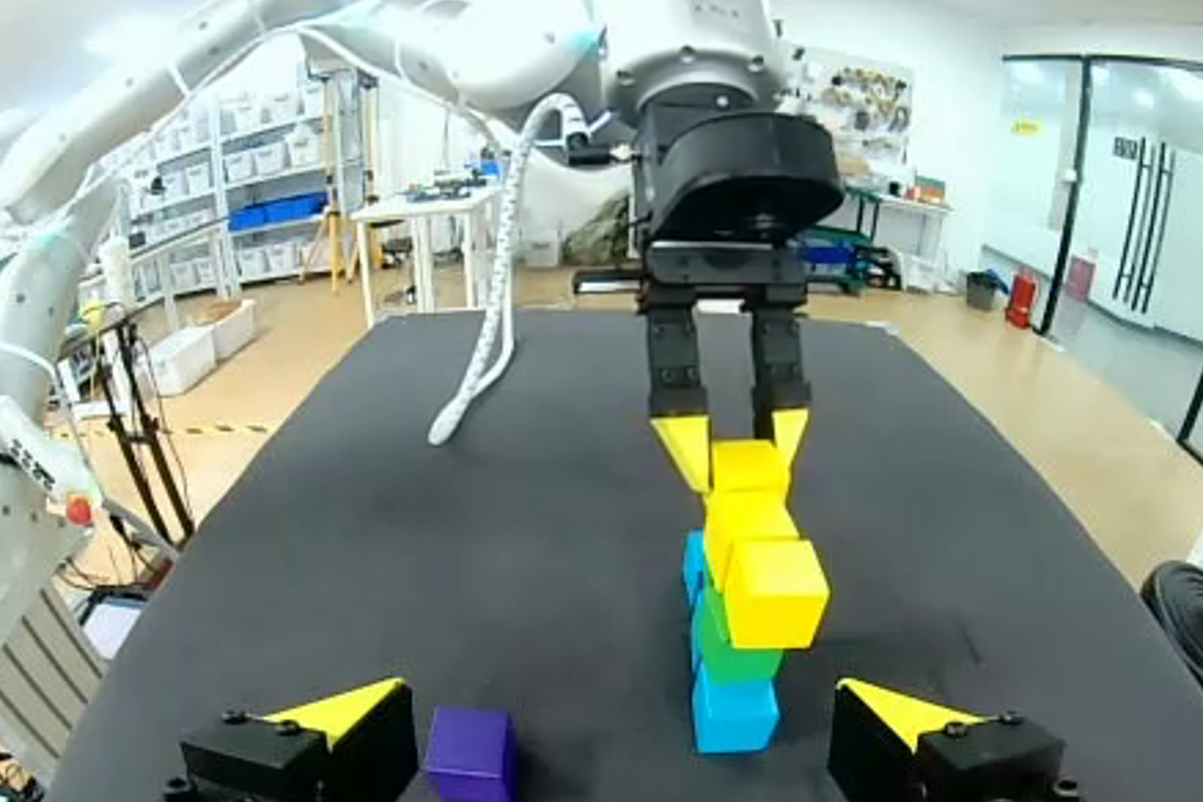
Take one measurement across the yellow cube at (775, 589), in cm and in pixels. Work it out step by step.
Actual size ≈ 3.9 cm
Edges: (775, 539), (775, 646)
Size in the image = 646 - 539 = 107 px
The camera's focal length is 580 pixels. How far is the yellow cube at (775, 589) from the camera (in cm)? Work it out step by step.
Depth = focal length × actual size / size in the image = 580 × 3.9 / 107 = 21.1 cm
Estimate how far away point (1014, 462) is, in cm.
45.1
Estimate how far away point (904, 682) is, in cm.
26.3
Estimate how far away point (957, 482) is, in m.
0.421
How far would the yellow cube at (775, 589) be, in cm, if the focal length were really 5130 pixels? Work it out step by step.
Depth = focal length × actual size / size in the image = 5130 × 3.9 / 107 = 187.0 cm
